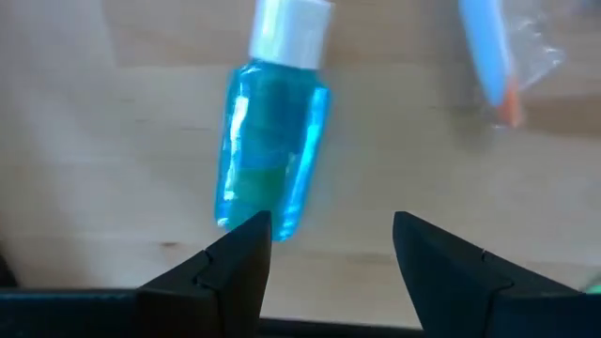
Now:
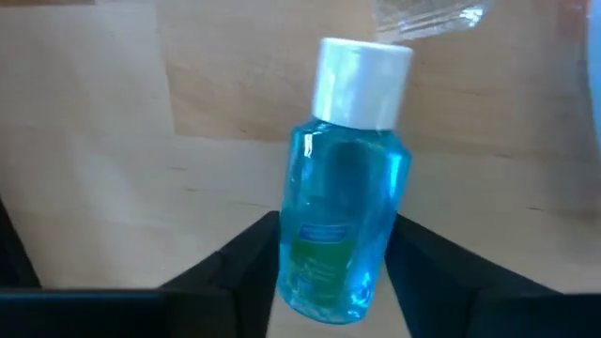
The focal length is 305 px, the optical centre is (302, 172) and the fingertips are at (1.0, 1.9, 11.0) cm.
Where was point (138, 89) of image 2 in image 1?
[78, 23]
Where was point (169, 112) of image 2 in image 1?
[109, 43]
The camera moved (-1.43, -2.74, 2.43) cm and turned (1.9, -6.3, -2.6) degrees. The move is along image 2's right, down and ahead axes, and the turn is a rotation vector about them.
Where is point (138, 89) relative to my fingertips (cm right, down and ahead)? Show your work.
In image 1: (78, 23)
Lens distortion: small
Corrected for the turn = (78, 23) rotated by (-1.9, 6.3, 2.6) degrees = (135, 36)
Shift in y = 36 − 89 = -53 px
Pixels from centre = 36 − 172 = -136 px
Depth = (focal length × move down − pixels from centre × move ahead) ÷ shift = (305 × (-2.74) − (-136) × 2.43) ÷ (-53) = (-835.7 − (-330.48)) ÷ (-53) = -505.22 ÷ (-53) = 9.5 cm
Right of the camera = (x − centre x) × depth ÷ focal length = (138 − 302) × 9.5 ÷ 305 = -5.1 cm
Down from the camera = (y − centre y) × depth ÷ focal length = (89 − 172) × 9.5 ÷ 305 = -2.6 cm
Offset = (right, down, depth) − fingertips = (-5.1, -2.6, 9.5) − (1.0, 1.9, 11.0) = (-6.1, -4.5, -1.5) cm
Would the fingertips close on that exact spot? no
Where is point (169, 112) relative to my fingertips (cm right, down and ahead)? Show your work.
In image 1: (109, 43)
Lens distortion: small
Corrected for the turn = (109, 43) rotated by (-1.9, 6.3, 2.6) degrees = (160, 55)
Shift in y = 55 − 112 = -57 px
Pixels from centre = 55 − 172 = -117 px
Depth = (focal length × move down − pixels from centre × move ahead) ÷ shift = (305 × (-2.74) − (-117) × 2.43) ÷ (-57) = (-835.7 − (-284.31)) ÷ (-57) = -551.39 ÷ (-57) = 9.7 cm
Right of the camera = (x − centre x) × depth ÷ focal length = (169 − 302) × 9.7 ÷ 305 = -4.2 cm
Down from the camera = (y − centre y) × depth ÷ focal length = (112 − 172) × 9.7 ÷ 305 = -1.9 cm
Offset = (right, down, depth) − fingertips = (-4.2, -1.9, 9.7) − (1.0, 1.9, 11.0) = (-5.2, -3.8, -1.3) cm
Would the fingertips close on that exact spot? no
